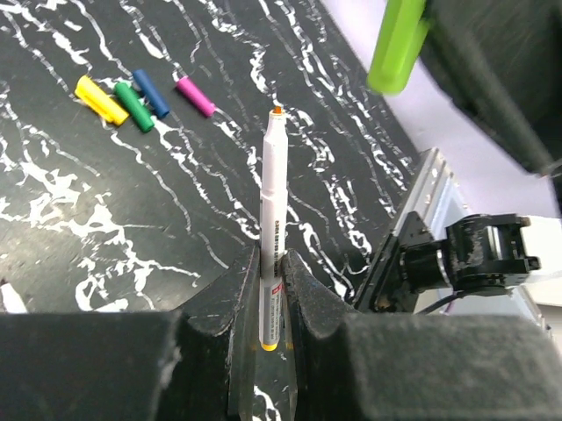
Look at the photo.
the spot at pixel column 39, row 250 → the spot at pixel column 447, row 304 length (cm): 53
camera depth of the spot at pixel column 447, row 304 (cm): 53
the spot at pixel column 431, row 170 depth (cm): 63
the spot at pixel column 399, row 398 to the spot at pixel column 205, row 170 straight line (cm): 30
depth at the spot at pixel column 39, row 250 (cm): 22
